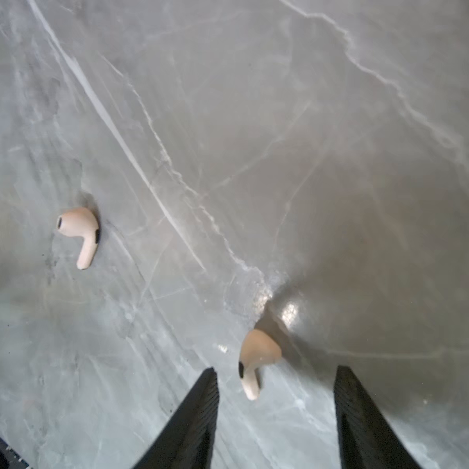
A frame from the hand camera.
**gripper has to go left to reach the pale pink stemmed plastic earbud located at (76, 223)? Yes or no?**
Yes.

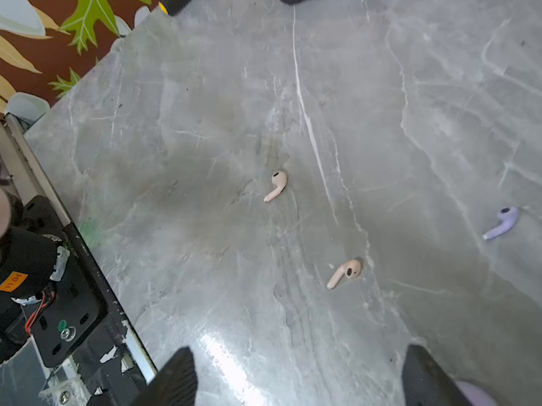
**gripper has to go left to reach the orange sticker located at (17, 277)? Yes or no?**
Yes.

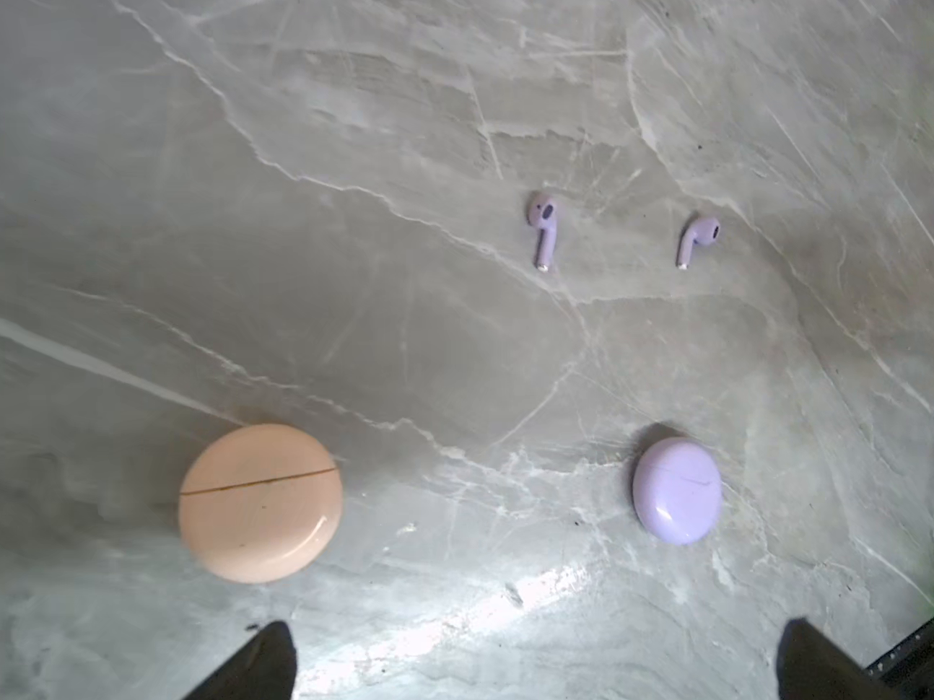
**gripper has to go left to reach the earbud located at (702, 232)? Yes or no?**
No.

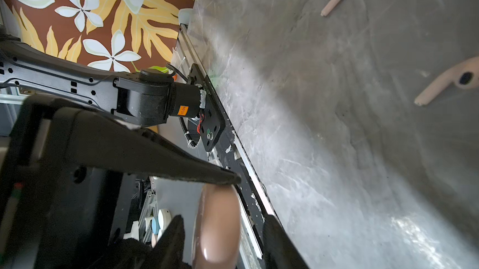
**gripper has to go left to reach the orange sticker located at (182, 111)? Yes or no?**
Yes.

